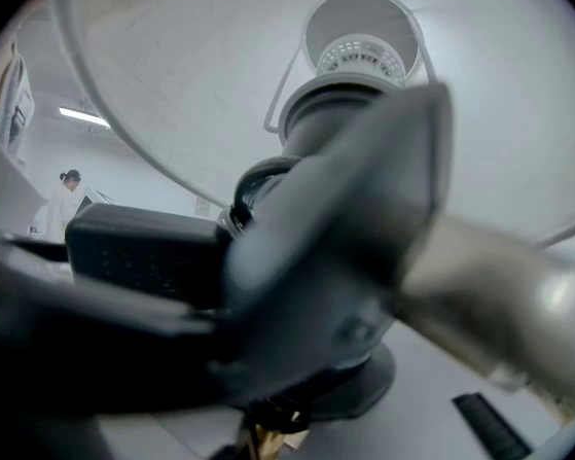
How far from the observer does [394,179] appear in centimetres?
6.6

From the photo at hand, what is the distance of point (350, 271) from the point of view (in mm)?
66

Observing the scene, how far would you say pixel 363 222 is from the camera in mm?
66

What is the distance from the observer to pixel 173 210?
3765mm

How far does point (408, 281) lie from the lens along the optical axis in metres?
0.064

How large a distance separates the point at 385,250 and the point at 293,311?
52 millimetres

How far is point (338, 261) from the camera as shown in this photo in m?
0.066

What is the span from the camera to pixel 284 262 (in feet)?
0.210

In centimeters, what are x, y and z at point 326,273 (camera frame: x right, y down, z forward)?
(1.7, 1.9, 6.5)

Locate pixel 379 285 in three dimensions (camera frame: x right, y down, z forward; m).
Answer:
(0.044, 0.027, 0.067)

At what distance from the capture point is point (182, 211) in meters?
3.948

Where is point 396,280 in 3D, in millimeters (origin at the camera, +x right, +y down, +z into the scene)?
(56, 26, 67)

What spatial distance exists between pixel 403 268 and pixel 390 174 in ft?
0.159

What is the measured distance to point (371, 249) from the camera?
0.066 m
